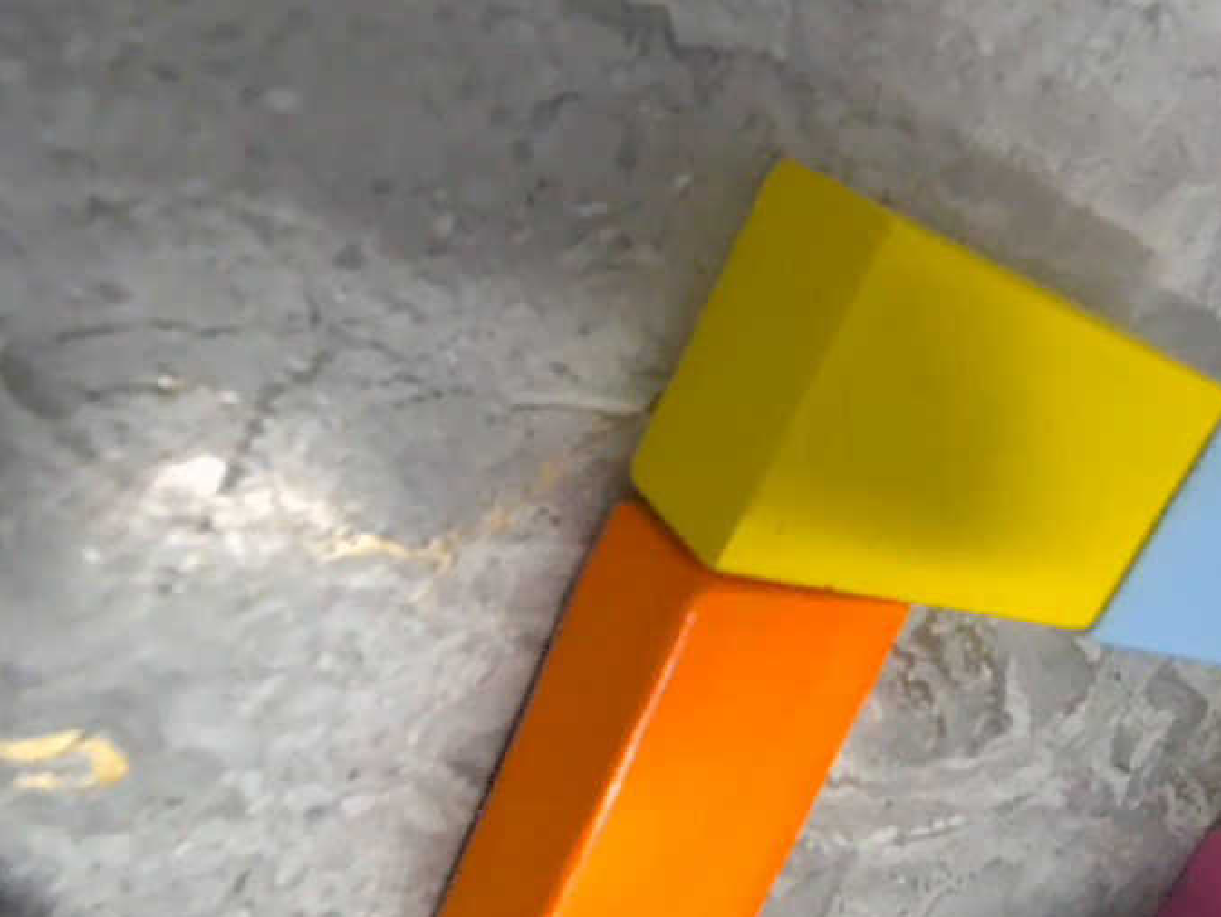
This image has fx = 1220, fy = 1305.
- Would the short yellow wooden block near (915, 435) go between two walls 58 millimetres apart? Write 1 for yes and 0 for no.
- 1
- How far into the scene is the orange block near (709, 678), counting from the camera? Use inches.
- about 4.1 inches
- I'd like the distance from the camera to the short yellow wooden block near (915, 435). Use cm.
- about 10.3 centimetres
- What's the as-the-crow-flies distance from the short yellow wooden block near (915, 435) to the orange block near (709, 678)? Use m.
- about 0.026 metres
